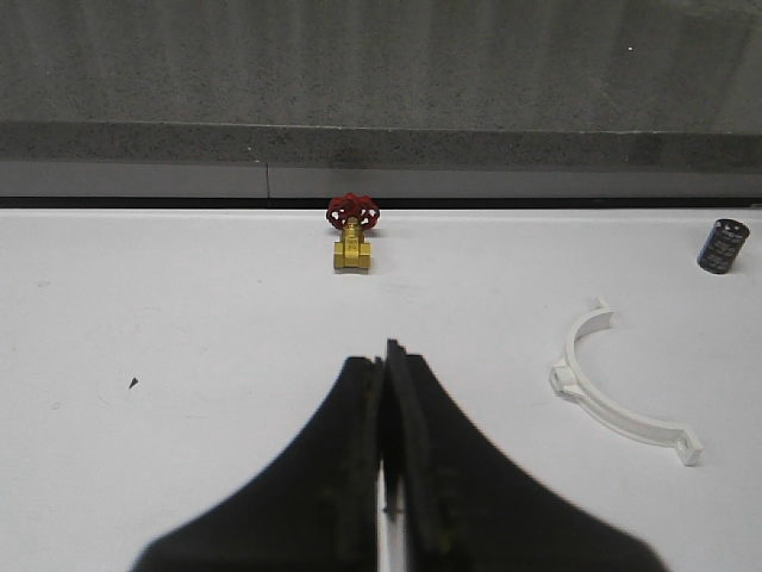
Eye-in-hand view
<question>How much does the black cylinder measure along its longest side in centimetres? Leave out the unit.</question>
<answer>5.1</answer>
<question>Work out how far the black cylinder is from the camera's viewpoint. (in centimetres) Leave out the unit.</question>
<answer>52.6</answer>
